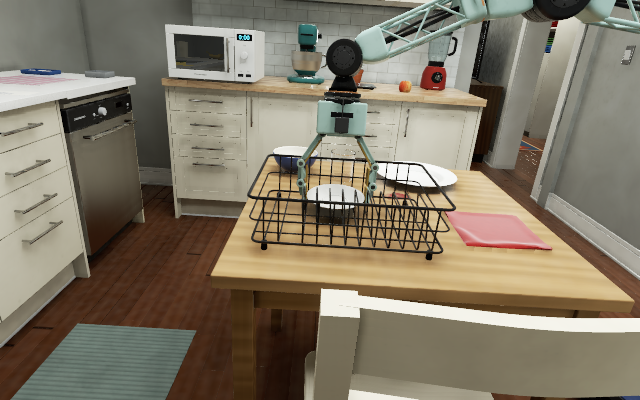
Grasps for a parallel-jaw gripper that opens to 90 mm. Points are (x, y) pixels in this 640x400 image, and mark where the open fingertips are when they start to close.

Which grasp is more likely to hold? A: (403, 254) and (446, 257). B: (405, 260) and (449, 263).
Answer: A

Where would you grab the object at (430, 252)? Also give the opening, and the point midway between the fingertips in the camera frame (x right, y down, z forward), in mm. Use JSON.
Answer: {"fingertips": [[404, 256], [445, 256]], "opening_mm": 90, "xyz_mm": [221, 119, 819]}

